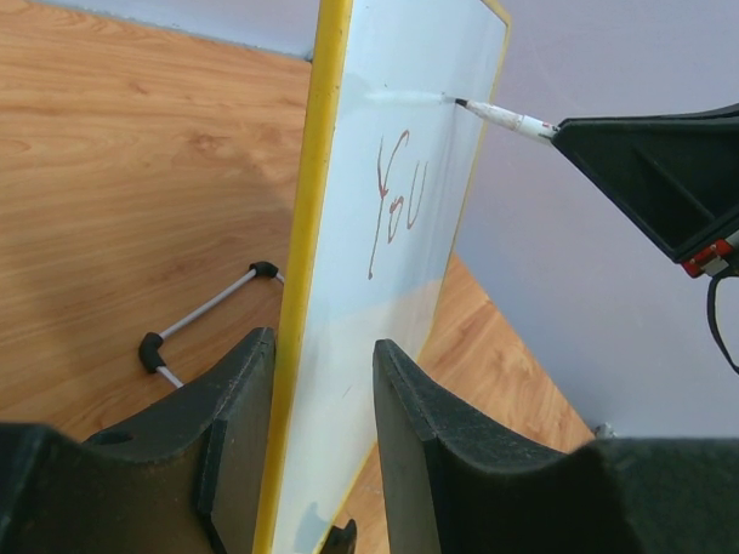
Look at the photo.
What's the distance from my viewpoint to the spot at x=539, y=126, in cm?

26.7 cm

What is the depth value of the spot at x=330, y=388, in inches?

7.3 in

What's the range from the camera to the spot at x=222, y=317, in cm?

35.8 cm

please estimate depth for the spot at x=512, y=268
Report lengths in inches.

32.1 in

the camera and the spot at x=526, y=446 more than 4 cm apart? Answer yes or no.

Yes

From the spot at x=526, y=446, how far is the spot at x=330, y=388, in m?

0.117 m

